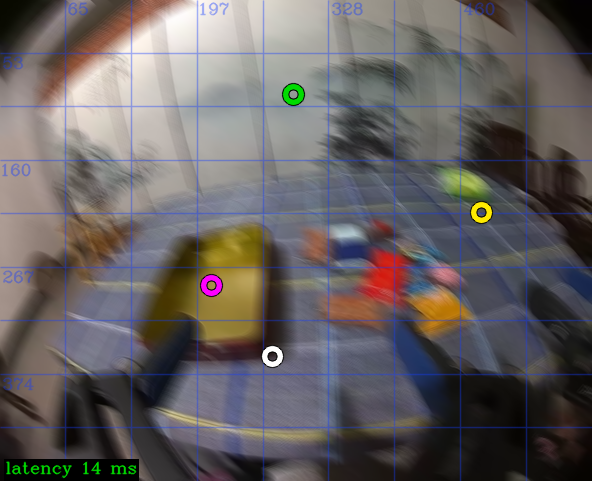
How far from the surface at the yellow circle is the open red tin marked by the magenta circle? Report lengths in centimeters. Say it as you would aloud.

sixty-five centimetres

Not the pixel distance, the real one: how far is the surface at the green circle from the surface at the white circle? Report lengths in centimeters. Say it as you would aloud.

one hundred seventeen centimetres

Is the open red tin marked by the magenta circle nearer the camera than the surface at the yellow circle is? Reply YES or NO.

YES

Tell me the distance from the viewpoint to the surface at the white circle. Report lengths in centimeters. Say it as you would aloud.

twenty-five centimetres

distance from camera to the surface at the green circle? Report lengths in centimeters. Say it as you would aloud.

ninety-six centimetres

